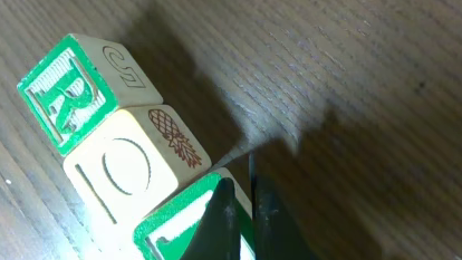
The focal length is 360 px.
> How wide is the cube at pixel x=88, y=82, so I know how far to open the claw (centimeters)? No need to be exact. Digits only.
4
